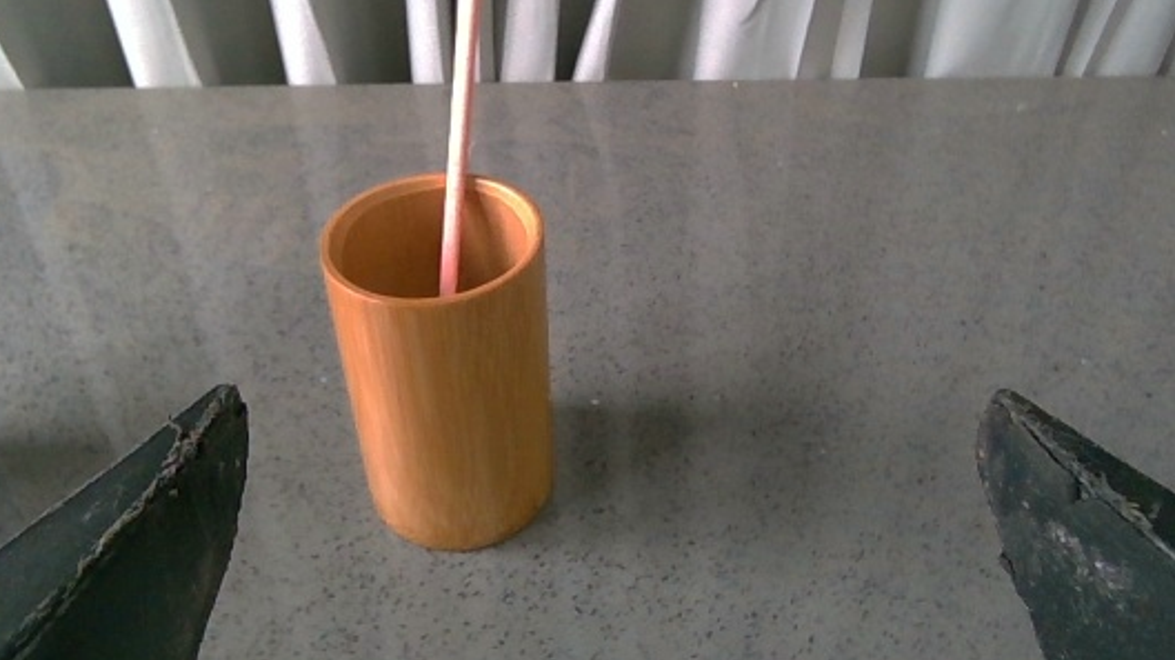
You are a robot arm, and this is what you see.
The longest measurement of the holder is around 0.149 metres.
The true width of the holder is 0.074 metres.
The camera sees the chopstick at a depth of 0.340 metres.
